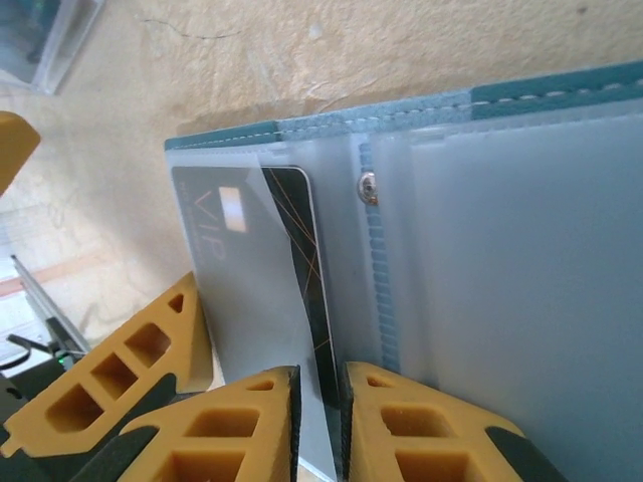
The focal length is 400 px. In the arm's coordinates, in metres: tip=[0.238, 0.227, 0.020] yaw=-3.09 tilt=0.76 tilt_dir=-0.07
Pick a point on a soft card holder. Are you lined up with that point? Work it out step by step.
Soft card holder: pixel (522, 301)
Going straight down, the gripper lands at: (331, 373)
Gap right in the picture ≈ 0.038 m
Gap up in the picture ≈ 0.034 m
Picture right, in the arm's axes = (cos(yaw), sin(yaw)) = (cos(-3.09), sin(-3.09)) = (-0.999, -0.052)
Picture up, in the arm's axes = (-sin(yaw), cos(yaw)) = (0.052, -0.999)
Move = gap right · picture right + gap up · picture up = 0.038 · (-0.999, -0.052) + 0.034 · (0.052, -0.999) = (-0.036, -0.036) m
New position = tip + move = (0.238, 0.227) + (-0.036, -0.036) = (0.202, 0.191) m
Length of the move = √((-0.036)² + (-0.036)²) = 0.051 m
Lined up (within 0.02 m)? 0.051 ≥ 0.02, so no
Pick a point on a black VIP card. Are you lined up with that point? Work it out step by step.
Black VIP card: pixel (301, 261)
Going straight down, the gripper lands at: (331, 373)
Gap right in the picture ≈ -0.009 m
Gap up in the picture ≈ 0.027 m
Picture right, in the arm's axes = (cos(yaw), sin(yaw)) = (cos(-3.09), sin(-3.09)) = (-0.999, -0.052)
Picture up, in the arm's axes = (-sin(yaw), cos(yaw)) = (0.052, -0.999)
Move = gap right · picture right + gap up · picture up = -0.009 · (-0.999, -0.052) + 0.027 · (0.052, -0.999) = (0.010, -0.027) m
New position = tip + move = (0.238, 0.227) + (0.010, -0.027) = (0.248, 0.200) m
Length of the move = √(0.010² + (-0.027)²) = 0.029 m
Lined up (within 0.02 m)? 0.029 ≥ 0.02, so no
